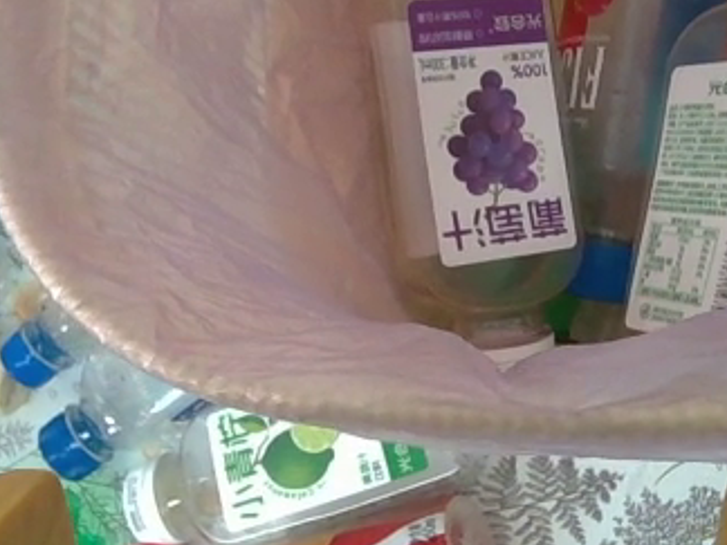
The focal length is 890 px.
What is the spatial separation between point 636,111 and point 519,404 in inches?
8.99

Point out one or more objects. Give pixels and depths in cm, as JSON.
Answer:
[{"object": "grape-label bottle", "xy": [490, 135], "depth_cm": 30.7}]

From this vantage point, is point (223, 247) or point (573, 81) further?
point (573, 81)

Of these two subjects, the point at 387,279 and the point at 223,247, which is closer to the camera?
the point at 223,247

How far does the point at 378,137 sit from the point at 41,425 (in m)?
0.27

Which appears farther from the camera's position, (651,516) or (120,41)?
(651,516)

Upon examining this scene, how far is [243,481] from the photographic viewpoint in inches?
15.41

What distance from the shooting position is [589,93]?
31.7cm

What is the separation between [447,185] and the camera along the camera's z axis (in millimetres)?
304

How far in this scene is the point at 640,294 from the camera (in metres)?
0.30

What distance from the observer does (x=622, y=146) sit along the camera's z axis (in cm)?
31.4

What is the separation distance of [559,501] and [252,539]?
133 millimetres

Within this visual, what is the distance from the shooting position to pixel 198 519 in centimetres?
40.7

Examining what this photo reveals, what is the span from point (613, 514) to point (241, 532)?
0.16 meters

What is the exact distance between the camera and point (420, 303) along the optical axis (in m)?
0.32

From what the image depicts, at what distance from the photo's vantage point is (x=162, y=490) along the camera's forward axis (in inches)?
15.98

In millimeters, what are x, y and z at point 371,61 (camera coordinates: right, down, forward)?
(3, -76, 315)

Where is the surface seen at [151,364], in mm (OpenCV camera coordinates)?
(-29, 12, 123)
